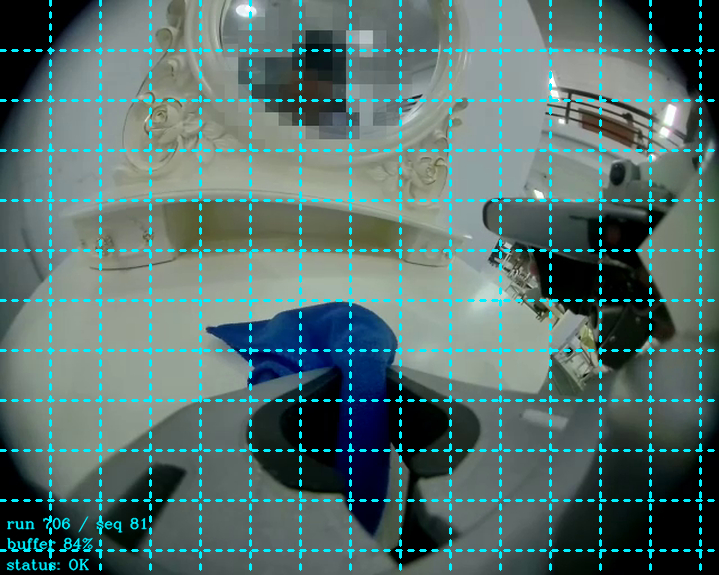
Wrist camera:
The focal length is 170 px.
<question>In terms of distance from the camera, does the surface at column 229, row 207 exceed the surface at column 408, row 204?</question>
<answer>No</answer>
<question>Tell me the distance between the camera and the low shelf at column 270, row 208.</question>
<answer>257mm</answer>
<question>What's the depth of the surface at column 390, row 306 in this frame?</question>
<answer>212mm</answer>
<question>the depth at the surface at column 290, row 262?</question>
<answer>230mm</answer>
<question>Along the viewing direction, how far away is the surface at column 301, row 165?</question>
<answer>249mm</answer>
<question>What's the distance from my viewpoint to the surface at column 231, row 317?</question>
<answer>134mm</answer>
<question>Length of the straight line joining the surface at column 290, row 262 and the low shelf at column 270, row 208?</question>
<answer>117mm</answer>
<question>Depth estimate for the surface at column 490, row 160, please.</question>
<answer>415mm</answer>
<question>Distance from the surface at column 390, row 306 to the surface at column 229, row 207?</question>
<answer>293mm</answer>
